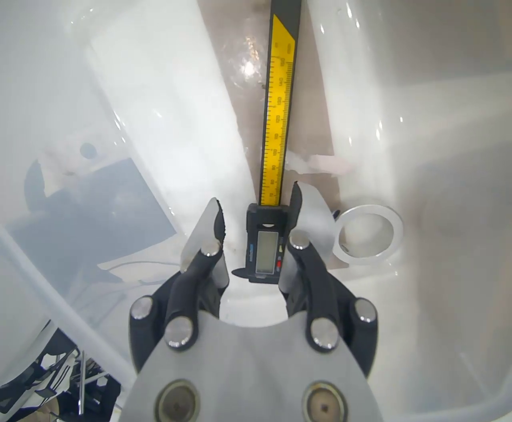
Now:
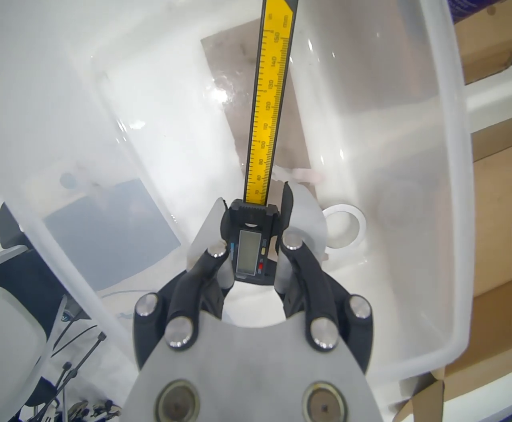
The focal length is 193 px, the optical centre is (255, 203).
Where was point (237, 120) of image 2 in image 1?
[241, 93]
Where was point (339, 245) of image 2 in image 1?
[364, 253]
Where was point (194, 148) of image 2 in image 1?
[191, 129]
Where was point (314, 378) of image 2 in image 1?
on the gripper
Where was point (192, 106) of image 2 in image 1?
[186, 76]
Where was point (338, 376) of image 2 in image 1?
on the gripper
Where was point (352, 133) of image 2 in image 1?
[396, 111]
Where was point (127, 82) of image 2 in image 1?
[112, 49]
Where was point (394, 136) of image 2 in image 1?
[453, 118]
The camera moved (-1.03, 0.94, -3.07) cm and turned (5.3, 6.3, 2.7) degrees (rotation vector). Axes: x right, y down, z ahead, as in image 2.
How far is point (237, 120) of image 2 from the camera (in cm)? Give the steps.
Match in image 1: (241, 93)
Lens distortion: small
With the camera's turn undone = (241, 93) rotated by (-5.3, -6.3, -2.7) degrees = (216, 115)
Disparity in x = 216 - 237 = -21 px
Pixels from centre = 216 - 255 = -39 px
Depth = (focal length · move right - pixels from centre · move ahead) / disparity = (193 · (-1.03) - (-39) · (-3.07)) / (-21) = (-198.79 - 119.73) / (-21) = -318.52 / (-21) = 15.2 cm
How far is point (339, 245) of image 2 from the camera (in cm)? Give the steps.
Match in image 1: (364, 253)
Lens distortion: small
With the camera's turn undone = (364, 253) rotated by (-5.3, -6.3, -2.7) degrees = (343, 265)
Disparity in y = 265 - 245 = 20 px
Pixels from centre = 265 - 203 = 62 px
Depth = (focal length · move down - pixels from centre · move ahead) / disparity = (193 · 0.94 - 62 · (-3.07)) / 20 = (181.42 - (-190.34)) / 20 = 371.76 / 20 = 18.6 cm
